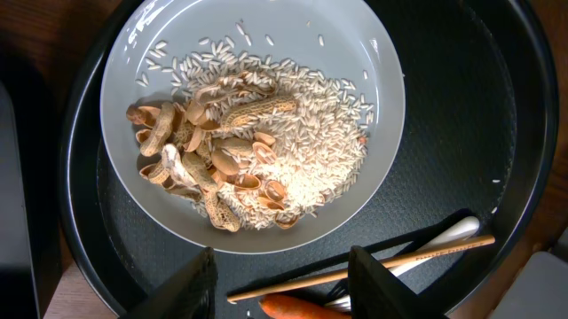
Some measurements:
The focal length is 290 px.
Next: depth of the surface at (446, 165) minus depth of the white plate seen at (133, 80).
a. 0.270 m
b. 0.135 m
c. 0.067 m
c

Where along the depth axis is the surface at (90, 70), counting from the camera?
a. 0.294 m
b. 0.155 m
b

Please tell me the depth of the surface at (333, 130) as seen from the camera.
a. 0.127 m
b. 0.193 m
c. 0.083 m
b

